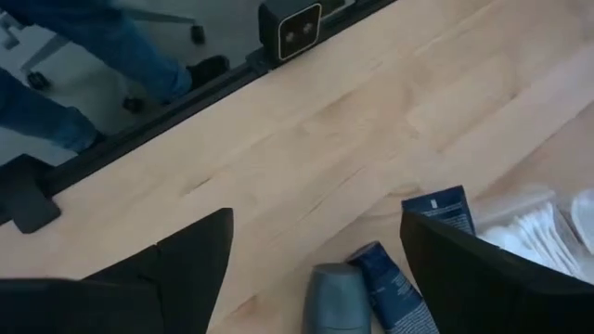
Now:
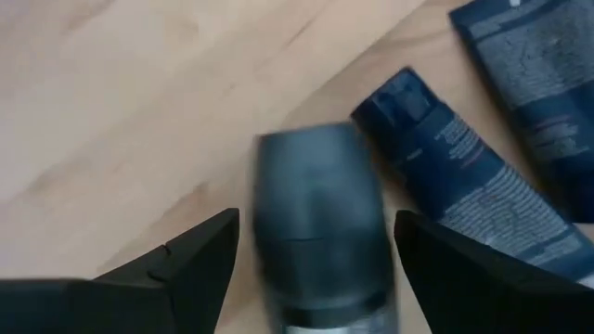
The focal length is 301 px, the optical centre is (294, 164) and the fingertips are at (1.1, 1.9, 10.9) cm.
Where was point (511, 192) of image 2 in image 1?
[425, 316]
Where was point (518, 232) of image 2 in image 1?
out of view
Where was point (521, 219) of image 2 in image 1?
[431, 331]
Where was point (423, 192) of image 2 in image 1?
[384, 311]
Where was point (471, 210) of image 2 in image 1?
[407, 324]
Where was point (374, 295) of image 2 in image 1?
out of view
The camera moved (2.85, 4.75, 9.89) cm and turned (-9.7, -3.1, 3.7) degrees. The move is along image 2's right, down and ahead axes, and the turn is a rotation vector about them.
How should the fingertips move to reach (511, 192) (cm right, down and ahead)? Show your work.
In image 1: (425, 316)
Lens distortion: small
With the camera's turn undone = (425, 316) rotated by (9.7, 3.1, -3.7) degrees = (443, 251)
Disparity in x = 443 − 511 = -68 px
Pixels from centre = 443 − 294 = 149 px
Depth = (focal length × move right − pixels from centre × move ahead) / disparity = (301 × 2.85 − 149 × 9.89) / (-68) = (857.85 − 1473.61) / (-68) = -615.76 / (-68) = 9.1 cm
Right of the camera = (x − centre x) × depth / focal length = (511 − 294) × 9.1 / 301 = 6.6 cm
Down from the camera = (y − centre y) × depth / focal length = (192 − 164) × 9.1 / 301 = 0.8 cm
Offset = (right, down, depth) − fingertips = (6.6, 0.8, 9.1) − (1.1, 1.9, 10.9) = (5.5, -1.1, -1.8) cm
Between the fingers? no
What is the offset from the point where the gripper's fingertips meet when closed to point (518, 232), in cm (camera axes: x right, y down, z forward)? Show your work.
In image 1: out of view, so can't triangulate
Depth by eye ≈ 9.8 cm
Right of the camera = (x − centre x) × depth / focal length = (518 − 294) × 9.8 / 301 = 7.3 cm
Down from the camera = (y − centre y) × depth / focal length = (232 − 164) × 9.8 / 301 = 2.2 cm
Offset = (right, down, depth) − fingertips = (7.3, 2.2, 9.8) − (1.1, 1.9, 10.9) = (6.2, 0.3, -1.1) cm
Between the fingers? no
